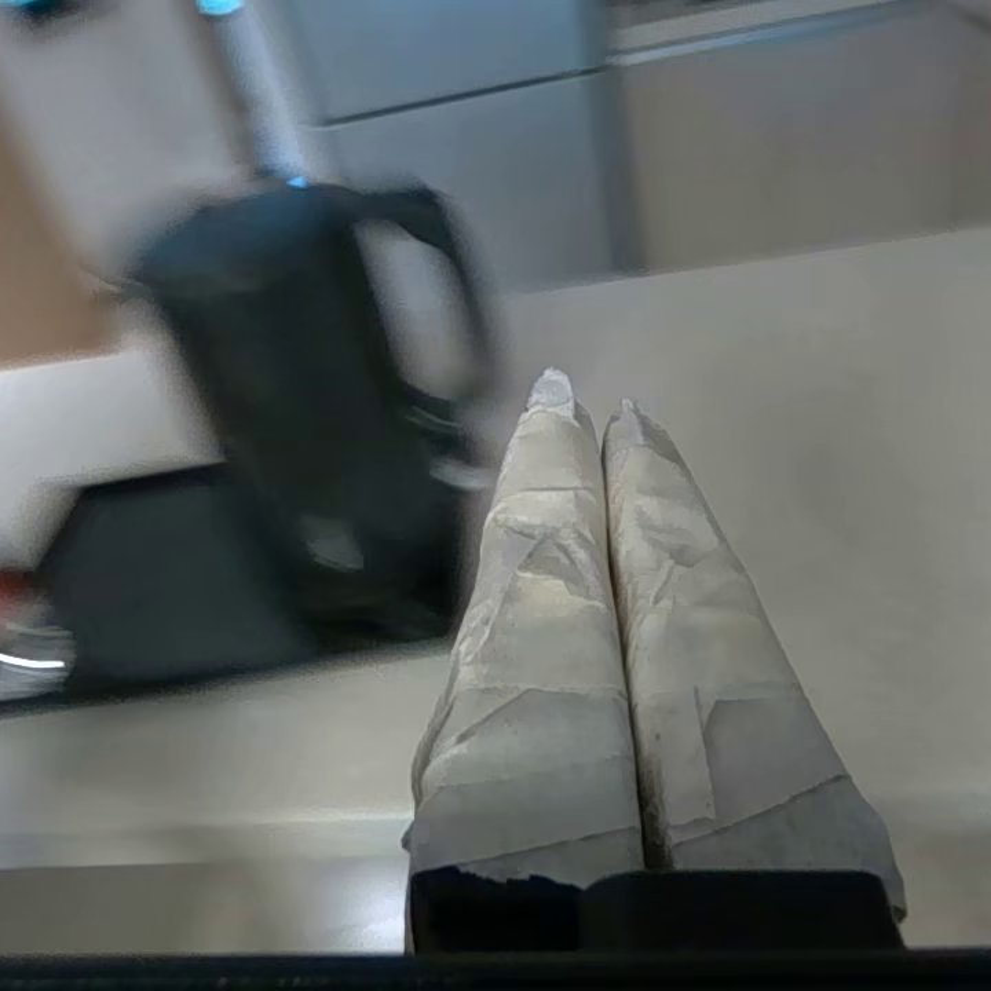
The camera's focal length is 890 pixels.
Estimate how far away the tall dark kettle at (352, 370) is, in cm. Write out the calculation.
Real size ≈ 25.0 cm
Edges: (264, 192), (451, 569)
Apparent size = sqrt((451 - 264)^2 + (569 - 192)^2) = 421 px
Depth = focal length * real size / apparent size = 890 * 25.0 / 421 = 52.9 cm
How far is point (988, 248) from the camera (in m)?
0.786
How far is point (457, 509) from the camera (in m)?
0.589
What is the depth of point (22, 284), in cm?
259.9
